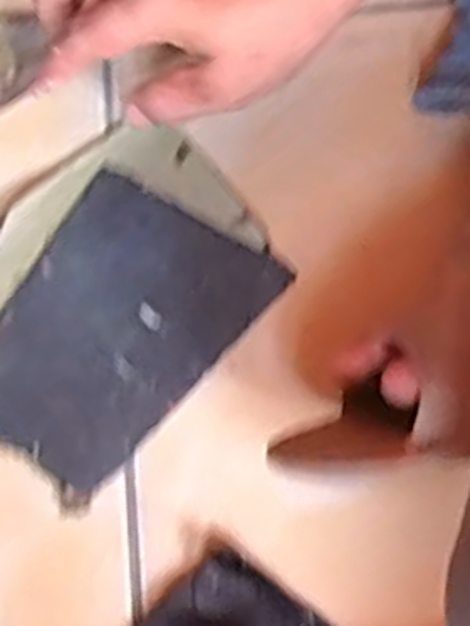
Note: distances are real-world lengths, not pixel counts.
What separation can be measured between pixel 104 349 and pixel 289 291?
92 millimetres

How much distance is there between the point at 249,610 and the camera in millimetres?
422

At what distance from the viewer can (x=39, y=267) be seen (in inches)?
19.32

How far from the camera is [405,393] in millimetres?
363

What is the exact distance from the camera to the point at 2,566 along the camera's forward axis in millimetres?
454

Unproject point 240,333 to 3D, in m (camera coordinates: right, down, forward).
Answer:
(0.003, 0.010, 0.470)

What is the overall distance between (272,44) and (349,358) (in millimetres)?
136

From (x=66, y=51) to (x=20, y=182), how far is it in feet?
0.279

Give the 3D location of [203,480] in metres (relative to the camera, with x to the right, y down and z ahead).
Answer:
(-0.014, 0.078, 0.452)

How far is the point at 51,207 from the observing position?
495 millimetres

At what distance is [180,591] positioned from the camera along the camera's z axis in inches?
17.18

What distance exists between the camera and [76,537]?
453 millimetres

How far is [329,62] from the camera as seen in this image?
51.0cm

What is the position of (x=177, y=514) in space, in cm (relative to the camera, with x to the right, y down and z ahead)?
(-2.6, 9.3, 44.8)

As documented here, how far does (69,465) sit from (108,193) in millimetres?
135

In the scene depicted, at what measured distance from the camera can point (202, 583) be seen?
42.9 cm

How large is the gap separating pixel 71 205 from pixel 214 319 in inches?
3.64

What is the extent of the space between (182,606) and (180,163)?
215 millimetres

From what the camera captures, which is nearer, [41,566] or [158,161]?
[41,566]
